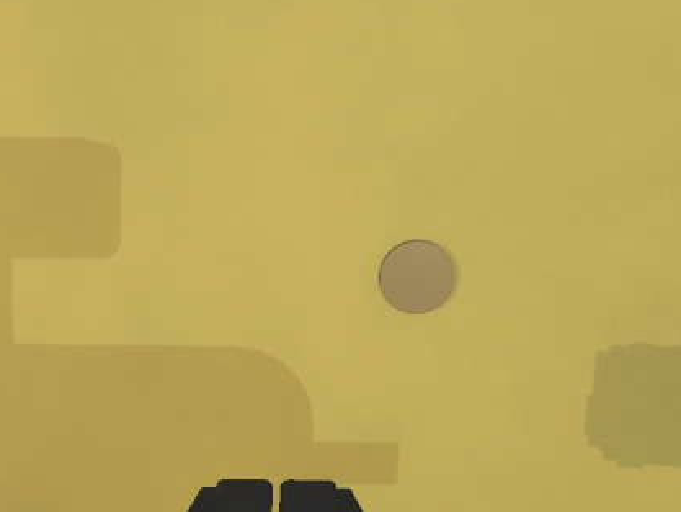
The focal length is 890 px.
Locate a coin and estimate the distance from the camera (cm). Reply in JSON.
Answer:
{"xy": [417, 277], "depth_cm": 22.0}

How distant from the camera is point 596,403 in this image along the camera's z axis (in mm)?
231

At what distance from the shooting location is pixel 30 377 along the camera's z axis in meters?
0.22

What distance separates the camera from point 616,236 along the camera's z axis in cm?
22.4

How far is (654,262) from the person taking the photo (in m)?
0.23

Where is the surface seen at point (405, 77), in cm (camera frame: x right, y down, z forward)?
(1.6, -4.3, 21.3)

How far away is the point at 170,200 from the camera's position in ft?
0.70

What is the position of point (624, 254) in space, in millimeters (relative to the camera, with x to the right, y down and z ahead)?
(71, 0, 225)

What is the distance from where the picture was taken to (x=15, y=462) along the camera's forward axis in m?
0.22

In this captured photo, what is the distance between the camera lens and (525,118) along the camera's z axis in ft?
0.71

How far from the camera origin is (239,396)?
224mm
